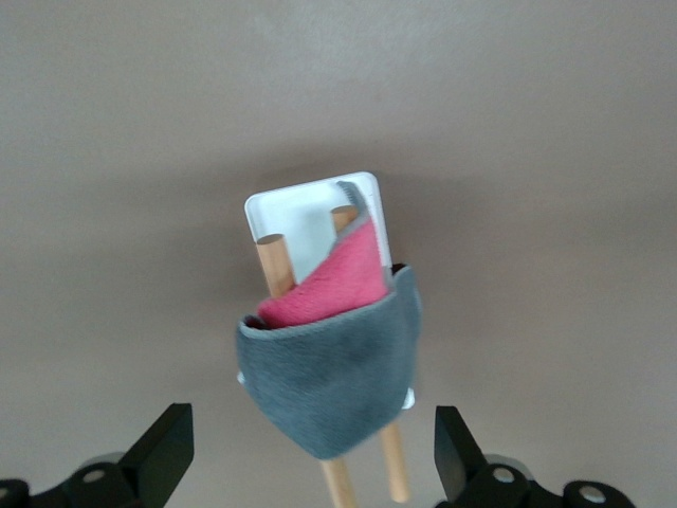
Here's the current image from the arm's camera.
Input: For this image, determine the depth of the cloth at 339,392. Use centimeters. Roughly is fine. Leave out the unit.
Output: 23
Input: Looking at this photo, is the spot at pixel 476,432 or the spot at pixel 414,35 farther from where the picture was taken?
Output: spot at pixel 476,432
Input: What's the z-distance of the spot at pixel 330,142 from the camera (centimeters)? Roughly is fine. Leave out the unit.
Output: 31
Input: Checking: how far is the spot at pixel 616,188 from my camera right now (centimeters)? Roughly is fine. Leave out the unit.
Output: 34
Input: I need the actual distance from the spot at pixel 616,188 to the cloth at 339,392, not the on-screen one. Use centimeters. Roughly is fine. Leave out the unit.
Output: 29
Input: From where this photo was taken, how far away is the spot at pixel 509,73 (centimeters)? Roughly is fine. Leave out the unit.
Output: 30
